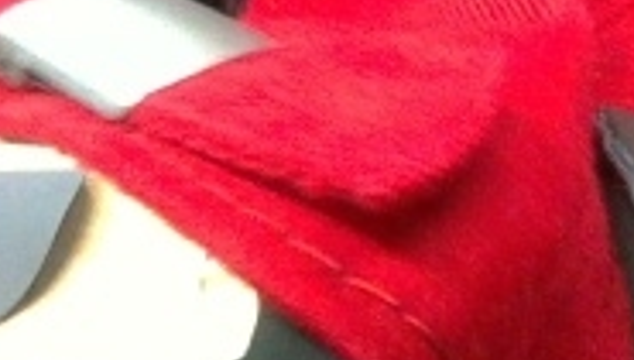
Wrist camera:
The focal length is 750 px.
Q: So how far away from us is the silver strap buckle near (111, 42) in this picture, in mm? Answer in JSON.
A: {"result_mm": 95}
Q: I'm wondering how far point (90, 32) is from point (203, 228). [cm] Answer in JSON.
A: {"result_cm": 3.1}
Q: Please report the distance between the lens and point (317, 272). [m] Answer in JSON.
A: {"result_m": 0.067}
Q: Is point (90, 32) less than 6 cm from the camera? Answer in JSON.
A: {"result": false}
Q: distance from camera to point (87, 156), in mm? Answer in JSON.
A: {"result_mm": 91}
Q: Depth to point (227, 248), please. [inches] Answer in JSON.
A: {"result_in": 2.9}
